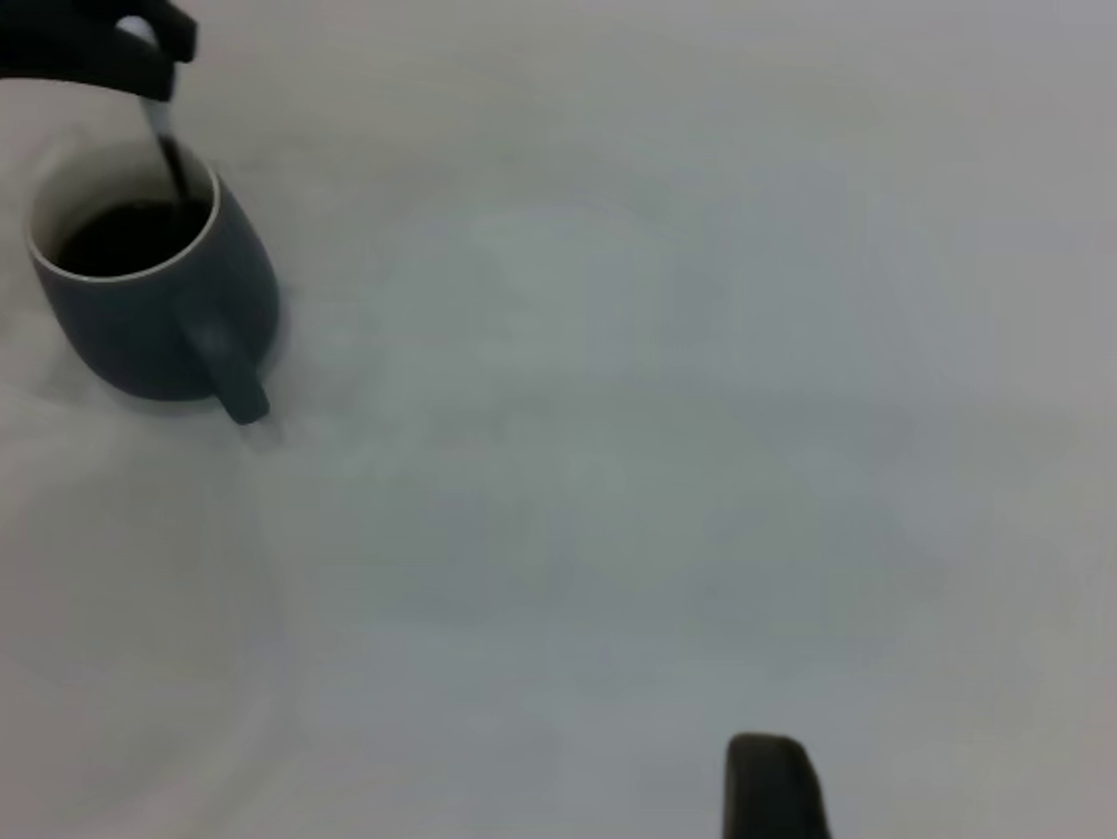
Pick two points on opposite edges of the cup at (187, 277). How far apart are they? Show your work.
Actual size ≈ 9.3 cm
Edge pixels: (68, 337), (259, 242)
Size in pixels = √((259 − 68)² + (337 − 242)²) = 213 px
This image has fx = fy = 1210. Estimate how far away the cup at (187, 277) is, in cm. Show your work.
Depth = focal length × actual size / size in pixels = 1210 × 9.3 / 213 = 52.8 cm
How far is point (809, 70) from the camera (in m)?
0.659
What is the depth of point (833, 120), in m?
0.640
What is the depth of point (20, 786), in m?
0.472
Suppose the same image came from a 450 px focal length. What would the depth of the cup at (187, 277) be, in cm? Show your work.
Depth = focal length × actual size / size in pixels = 450 × 9.3 / 213 = 19.6 cm
